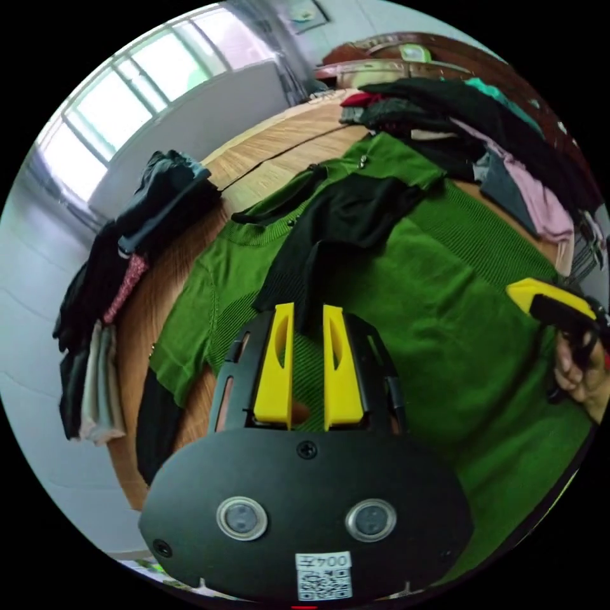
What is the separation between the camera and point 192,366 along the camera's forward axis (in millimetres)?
245

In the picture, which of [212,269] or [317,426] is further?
[212,269]

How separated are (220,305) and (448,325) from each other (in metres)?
0.33

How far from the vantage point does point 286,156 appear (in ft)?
1.42

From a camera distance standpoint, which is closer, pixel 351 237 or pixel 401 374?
pixel 401 374

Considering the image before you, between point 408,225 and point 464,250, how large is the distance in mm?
89

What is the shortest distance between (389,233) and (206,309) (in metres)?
0.32

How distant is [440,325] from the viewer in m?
0.17

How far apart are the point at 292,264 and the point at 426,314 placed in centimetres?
18.6

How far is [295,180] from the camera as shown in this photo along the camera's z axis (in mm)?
327

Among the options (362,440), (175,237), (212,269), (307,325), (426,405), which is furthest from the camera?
(175,237)

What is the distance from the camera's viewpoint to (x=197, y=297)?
0.30m

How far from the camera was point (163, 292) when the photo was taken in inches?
14.87

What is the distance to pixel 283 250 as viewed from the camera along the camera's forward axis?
0.27 m

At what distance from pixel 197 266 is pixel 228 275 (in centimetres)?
10.5

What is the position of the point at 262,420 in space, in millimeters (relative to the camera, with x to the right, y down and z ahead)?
(-18, 43, 61)

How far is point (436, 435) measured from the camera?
0.420ft

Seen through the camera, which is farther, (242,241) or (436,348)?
(242,241)

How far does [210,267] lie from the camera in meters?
0.31

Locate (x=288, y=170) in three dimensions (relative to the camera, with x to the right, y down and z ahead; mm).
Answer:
(-51, -374, 388)

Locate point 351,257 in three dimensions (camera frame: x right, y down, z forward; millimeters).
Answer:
(60, -74, 233)

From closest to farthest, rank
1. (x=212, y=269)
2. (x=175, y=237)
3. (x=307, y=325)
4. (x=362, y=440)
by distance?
1. (x=362, y=440)
2. (x=307, y=325)
3. (x=212, y=269)
4. (x=175, y=237)

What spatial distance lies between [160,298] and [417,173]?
65.0 cm
